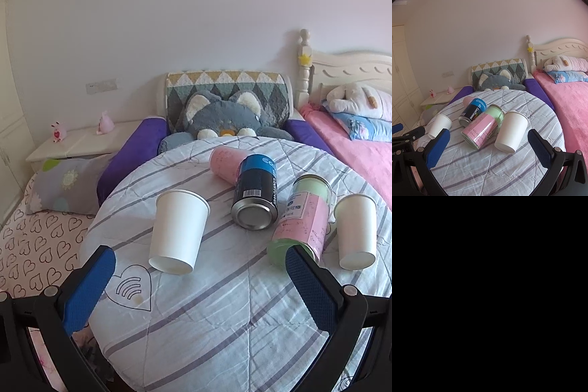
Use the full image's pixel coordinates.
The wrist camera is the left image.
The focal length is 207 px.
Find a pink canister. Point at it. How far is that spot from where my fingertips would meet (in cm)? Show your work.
Where the fingertips would meet: pixel (199, 241), depth: about 13.1 cm
Pink canister: pixel (225, 166), depth: about 34.5 cm
Ahead = object depth - fingertip depth = 34.5 - 13.1 = 21.4 cm
Right of the fingertips: about 4.5 cm
Down from the fingertips: about -7.0 cm
Total distance = sqrt(ahead^2 + right^2 + down^2) = sqrt(21.4^2 + 4.5^2 + (-7.0)^2) = 23.0 cm
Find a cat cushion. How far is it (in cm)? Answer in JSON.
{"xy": [227, 118], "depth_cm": 91.4}
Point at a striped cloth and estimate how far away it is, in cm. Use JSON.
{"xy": [220, 329], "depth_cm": 18.0}
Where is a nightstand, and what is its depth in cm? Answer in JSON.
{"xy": [83, 143], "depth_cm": 115.7}
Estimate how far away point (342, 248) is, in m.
0.208
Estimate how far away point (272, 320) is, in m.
0.181
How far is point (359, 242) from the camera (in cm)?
18.7
